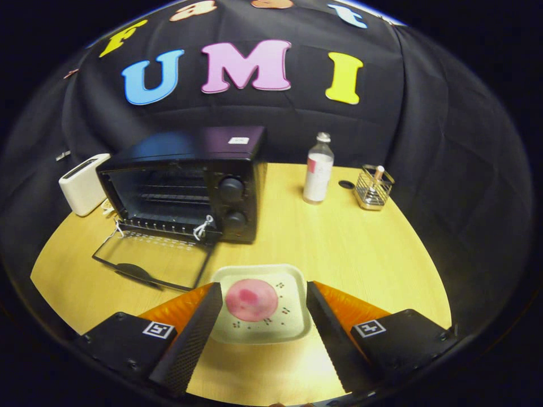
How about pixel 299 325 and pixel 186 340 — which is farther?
pixel 299 325

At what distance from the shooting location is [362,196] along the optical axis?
0.464 meters

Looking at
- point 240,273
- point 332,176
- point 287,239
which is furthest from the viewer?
point 332,176

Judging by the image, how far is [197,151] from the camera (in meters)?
0.260

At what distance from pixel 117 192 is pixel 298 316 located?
43.9 cm

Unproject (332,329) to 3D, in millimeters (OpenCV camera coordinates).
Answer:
(33, 75, 72)

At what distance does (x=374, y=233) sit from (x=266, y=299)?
282 mm

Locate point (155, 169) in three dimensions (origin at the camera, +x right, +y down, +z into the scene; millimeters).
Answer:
(-178, -62, 244)

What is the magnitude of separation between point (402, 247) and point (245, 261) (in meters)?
0.338

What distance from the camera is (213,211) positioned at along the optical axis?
0.297 meters

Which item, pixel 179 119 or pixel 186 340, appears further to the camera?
pixel 179 119

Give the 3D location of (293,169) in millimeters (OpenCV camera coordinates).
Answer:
(77, -139, 641)

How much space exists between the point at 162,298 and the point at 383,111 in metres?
1.102

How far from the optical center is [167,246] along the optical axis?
0.325m

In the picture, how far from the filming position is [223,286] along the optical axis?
0.260 metres

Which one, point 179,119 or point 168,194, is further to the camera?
point 179,119

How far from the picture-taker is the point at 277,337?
0.187m

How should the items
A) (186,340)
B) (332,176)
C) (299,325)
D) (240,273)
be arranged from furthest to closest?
(332,176), (240,273), (299,325), (186,340)

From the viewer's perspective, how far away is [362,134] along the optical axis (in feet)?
2.462

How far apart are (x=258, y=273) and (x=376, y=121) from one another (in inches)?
35.47

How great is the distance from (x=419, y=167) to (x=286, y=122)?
2.317 feet

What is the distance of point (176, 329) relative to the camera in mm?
63

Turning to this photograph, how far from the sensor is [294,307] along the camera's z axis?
9.07 inches
